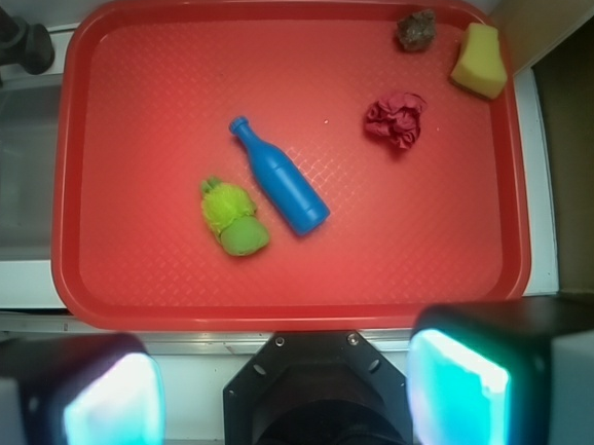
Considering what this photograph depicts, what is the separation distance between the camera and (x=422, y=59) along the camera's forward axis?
0.310 metres

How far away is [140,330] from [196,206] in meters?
0.113

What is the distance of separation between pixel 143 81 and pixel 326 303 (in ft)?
0.837

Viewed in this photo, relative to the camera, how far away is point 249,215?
0.272m

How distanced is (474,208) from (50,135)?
390 millimetres

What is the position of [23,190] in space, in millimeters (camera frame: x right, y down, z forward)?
(-252, -30, 292)

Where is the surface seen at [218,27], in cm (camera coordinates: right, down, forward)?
(-7.2, -17.9, 30.7)

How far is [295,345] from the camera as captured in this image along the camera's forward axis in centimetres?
25.7

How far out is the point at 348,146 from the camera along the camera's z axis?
0.299 m

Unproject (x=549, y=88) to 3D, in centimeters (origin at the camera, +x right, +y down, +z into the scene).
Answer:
(23.4, -12.4, 30.2)

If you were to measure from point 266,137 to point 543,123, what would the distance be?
26.2cm

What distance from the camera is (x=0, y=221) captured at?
289mm

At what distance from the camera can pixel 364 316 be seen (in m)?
0.271

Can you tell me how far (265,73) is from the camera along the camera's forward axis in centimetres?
30.5

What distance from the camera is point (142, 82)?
30.0 centimetres

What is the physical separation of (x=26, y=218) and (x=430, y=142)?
1.218ft

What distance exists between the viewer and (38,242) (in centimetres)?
28.7
